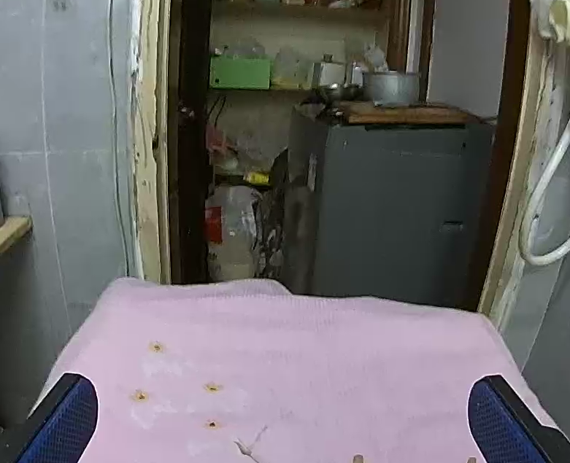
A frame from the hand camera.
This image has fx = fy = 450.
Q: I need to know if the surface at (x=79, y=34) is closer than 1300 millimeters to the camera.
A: yes
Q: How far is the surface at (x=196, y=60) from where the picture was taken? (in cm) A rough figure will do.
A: 152
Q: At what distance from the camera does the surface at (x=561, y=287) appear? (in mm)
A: 825
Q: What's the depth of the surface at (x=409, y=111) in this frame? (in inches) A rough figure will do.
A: 46
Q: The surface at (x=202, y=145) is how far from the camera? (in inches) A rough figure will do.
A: 62
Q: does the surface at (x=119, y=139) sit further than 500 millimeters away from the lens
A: yes
